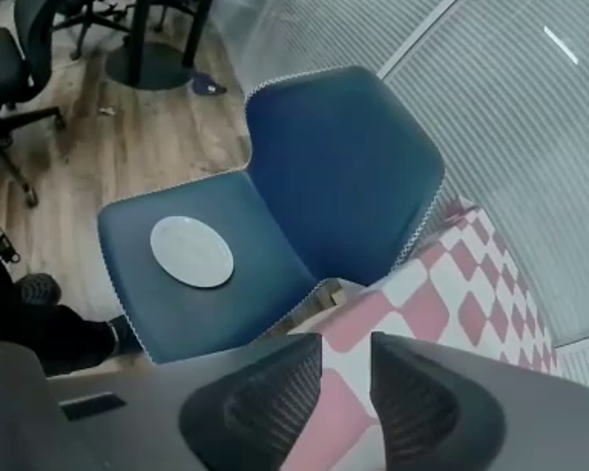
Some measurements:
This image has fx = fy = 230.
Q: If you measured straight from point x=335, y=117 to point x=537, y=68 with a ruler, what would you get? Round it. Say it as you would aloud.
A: Sixty-one centimetres
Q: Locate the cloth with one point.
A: x=465, y=286
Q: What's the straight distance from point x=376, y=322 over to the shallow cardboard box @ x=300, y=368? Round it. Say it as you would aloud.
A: Not found
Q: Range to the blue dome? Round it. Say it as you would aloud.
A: Not in this picture
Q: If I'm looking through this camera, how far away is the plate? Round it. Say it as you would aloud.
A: Forty-nine centimetres
